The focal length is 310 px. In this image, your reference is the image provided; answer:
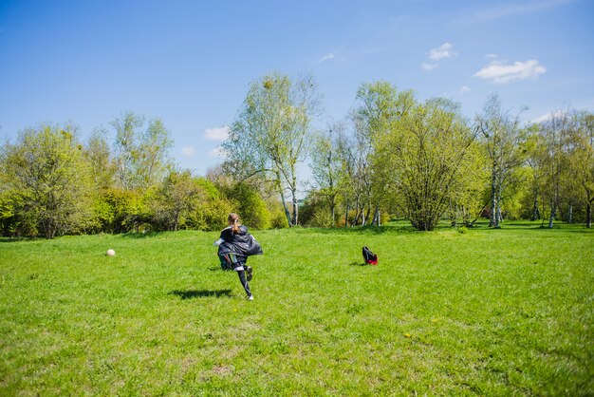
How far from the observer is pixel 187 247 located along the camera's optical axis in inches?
760

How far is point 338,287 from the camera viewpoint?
10.3 metres

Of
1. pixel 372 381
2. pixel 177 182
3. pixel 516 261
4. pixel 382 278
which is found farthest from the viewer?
pixel 177 182

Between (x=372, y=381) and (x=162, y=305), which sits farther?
(x=162, y=305)

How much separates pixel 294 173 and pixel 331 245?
19.8 m

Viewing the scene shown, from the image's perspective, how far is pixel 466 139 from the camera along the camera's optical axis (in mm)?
28141

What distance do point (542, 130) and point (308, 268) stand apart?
49239 mm

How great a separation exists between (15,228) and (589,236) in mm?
52351

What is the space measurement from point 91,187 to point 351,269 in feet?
95.3

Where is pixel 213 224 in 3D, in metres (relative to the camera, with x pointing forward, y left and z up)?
(34.47, 9.31, -2.89)

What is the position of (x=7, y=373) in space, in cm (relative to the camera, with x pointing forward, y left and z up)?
(545, 508, -307)

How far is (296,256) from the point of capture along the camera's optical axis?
1574 centimetres

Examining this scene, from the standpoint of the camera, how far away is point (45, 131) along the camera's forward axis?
92.7 ft

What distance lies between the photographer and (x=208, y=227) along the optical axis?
3400 centimetres

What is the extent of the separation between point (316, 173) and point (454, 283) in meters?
36.3

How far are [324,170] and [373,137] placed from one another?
8.51 metres

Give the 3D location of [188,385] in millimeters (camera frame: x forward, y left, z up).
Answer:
(5148, 1799, -3087)

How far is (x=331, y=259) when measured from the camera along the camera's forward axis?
14.9 meters

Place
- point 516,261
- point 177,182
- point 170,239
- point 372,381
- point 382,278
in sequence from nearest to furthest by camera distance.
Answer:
point 372,381
point 382,278
point 516,261
point 170,239
point 177,182

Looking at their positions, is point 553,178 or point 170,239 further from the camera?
point 553,178

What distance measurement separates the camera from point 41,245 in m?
22.1

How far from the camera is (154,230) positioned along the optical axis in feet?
112

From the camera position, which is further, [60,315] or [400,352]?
[60,315]
